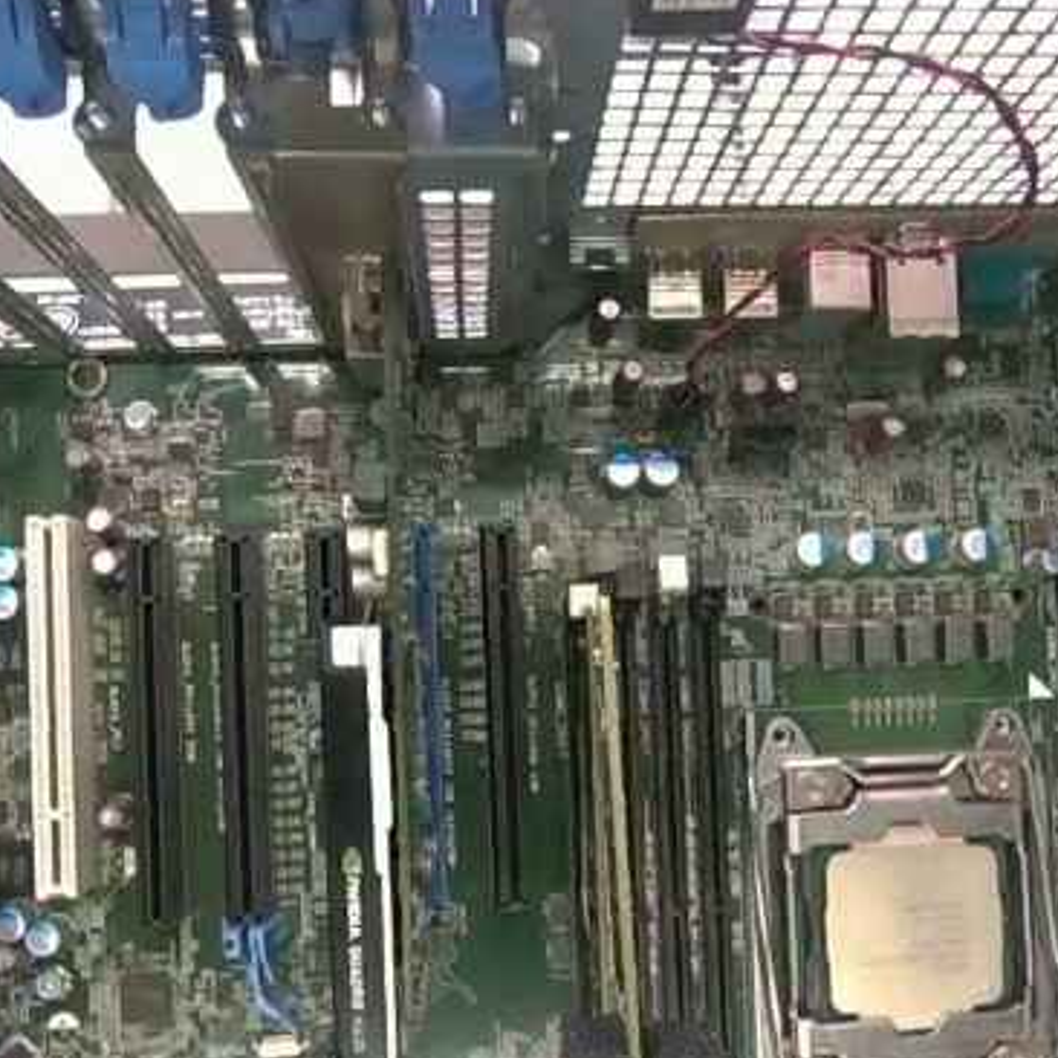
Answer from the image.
What would you say the width of the processor is (cm)? Number only. 4.4
